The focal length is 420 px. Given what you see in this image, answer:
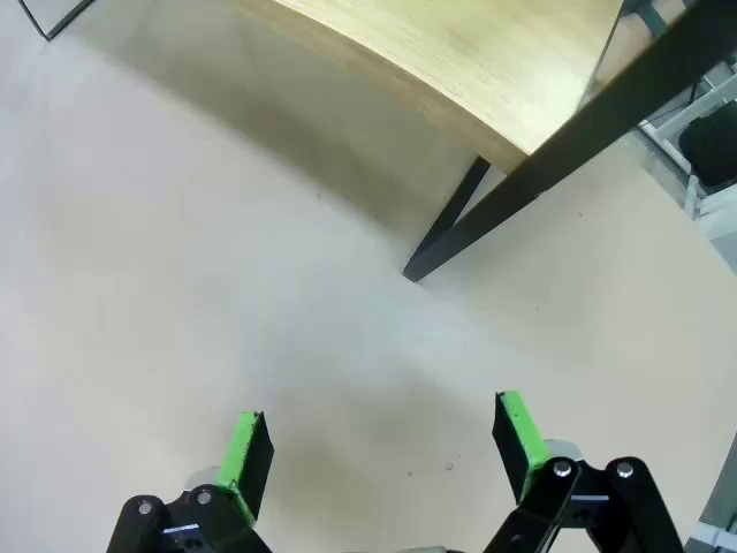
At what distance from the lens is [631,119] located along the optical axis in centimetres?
7.1

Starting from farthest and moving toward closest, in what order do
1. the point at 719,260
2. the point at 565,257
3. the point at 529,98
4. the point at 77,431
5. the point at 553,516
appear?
the point at 719,260 > the point at 565,257 > the point at 77,431 > the point at 529,98 > the point at 553,516

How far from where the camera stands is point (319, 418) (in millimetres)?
240

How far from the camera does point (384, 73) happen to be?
112 millimetres

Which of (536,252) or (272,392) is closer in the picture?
(272,392)

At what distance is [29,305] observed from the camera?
22.3 centimetres

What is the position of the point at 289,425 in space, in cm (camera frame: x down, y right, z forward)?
(8.5, -4.8, 23.7)

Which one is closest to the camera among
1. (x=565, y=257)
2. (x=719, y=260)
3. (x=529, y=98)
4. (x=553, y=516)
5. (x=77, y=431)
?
(x=553, y=516)

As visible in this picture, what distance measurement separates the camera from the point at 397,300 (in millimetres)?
258

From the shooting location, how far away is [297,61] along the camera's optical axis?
10.89 inches

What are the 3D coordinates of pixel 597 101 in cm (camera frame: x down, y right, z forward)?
(-4.0, 5.0, 7.6)

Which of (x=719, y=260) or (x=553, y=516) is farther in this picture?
(x=719, y=260)

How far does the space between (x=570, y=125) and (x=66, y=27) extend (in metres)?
0.431

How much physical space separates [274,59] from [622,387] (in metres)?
0.363

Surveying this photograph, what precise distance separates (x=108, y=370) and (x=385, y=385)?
0.179 metres

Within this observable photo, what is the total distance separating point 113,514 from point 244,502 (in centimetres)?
20.9

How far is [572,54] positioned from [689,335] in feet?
0.988

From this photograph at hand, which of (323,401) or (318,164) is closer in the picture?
(323,401)

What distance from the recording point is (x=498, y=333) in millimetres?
262

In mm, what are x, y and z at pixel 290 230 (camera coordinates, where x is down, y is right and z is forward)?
(-34, -49, 256)

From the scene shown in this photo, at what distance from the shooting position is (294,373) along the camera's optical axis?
0.796 ft

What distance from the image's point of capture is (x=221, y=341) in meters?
0.240

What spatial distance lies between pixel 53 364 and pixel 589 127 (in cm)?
31.4
